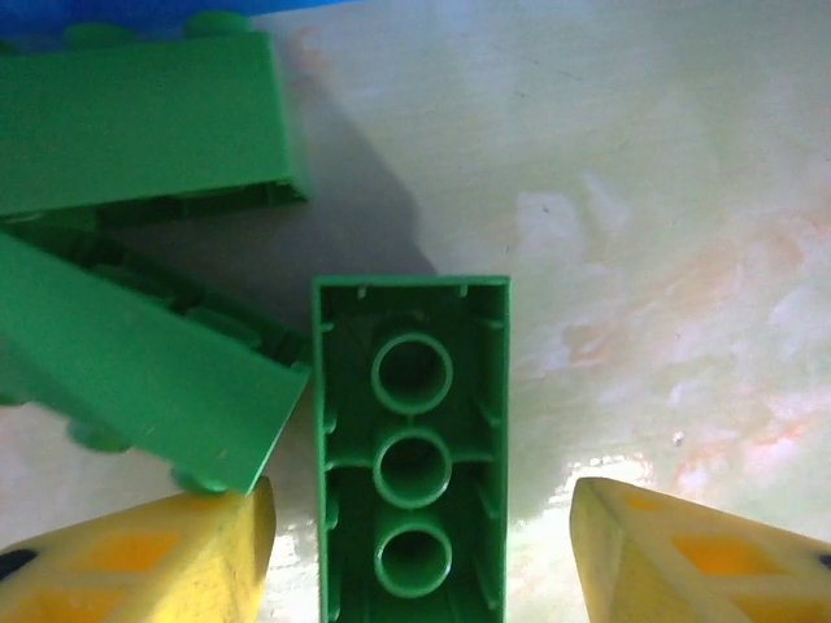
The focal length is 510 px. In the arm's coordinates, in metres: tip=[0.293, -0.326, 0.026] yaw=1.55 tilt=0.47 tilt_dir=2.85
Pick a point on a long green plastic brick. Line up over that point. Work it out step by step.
Long green plastic brick: pixel (413, 487)
Spot straight below the gripper: (421, 470)
Gap right in the picture ~ -0.003 m
Gap up in the picture ~ 0.000 m
Picture right, in the arm's axes = (cos(yaw), sin(yaw)) = (cos(1.55), sin(1.55)) = (0.021, 1.000)
Picture up, in the arm's axes = (-sin(yaw), cos(yaw)) = (-1.000, 0.021)
Move = gap right * picture right + gap up * picture up = -0.003 * (0.021, 1.000) + 0.000 * (-1.000, 0.021) = (0.000, -0.003) m
Goal = tip + move = (0.293, -0.326) + (0.000, -0.003) = (0.293, -0.329) m
Length of the move = sqrt(0.000**2 + (-0.003)**2) = 0.003 m
Already lined up (within 0.02 m)? 0.003 < 0.02, so yes
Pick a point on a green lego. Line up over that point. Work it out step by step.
Green lego: pixel (125, 130)
Spot straight below the gripper: (421, 470)
Gap right in the picture ~ -0.042 m
Gap up in the picture ~ 0.054 m
Picture right, in the arm's axes = (cos(yaw), sin(yaw)) = (cos(1.55), sin(1.55)) = (0.021, 1.000)
Picture up, in the arm's axes = (-sin(yaw), cos(yaw)) = (-1.000, 0.021)
Move = gap right * picture right + gap up * picture up = -0.042 * (0.021, 1.000) + 0.054 * (-1.000, 0.021) = (-0.055, -0.041) m
Goal = tip + move = (0.293, -0.326) + (-0.055, -0.041) = (0.238, -0.367) m
Length of the move = sqrt((-0.055)**2 + (-0.041)**2) = 0.069 m
Already lined up (within 0.02 m)? 0.069 >= 0.02, so no
